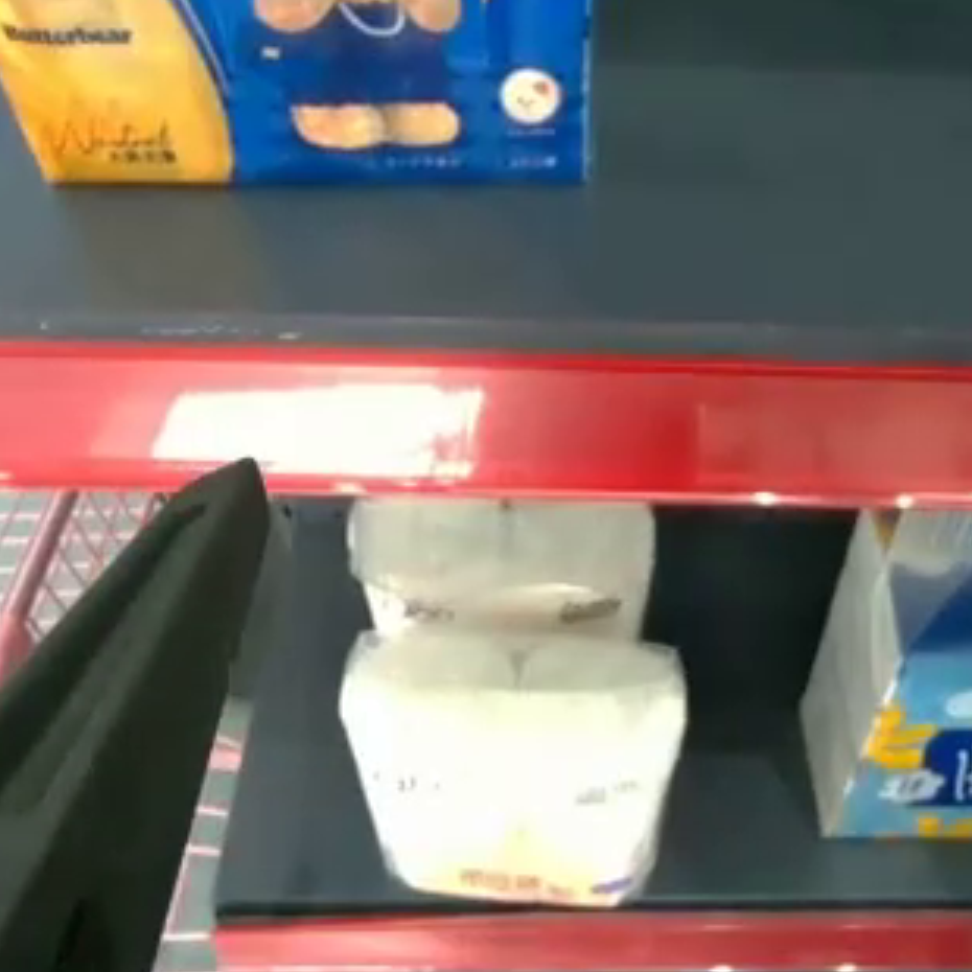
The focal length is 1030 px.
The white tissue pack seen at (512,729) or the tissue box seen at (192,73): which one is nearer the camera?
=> the tissue box
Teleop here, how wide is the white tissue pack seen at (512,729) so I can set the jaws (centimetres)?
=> about 16.4 cm
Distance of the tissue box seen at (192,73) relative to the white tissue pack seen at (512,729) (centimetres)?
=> about 33.9 cm
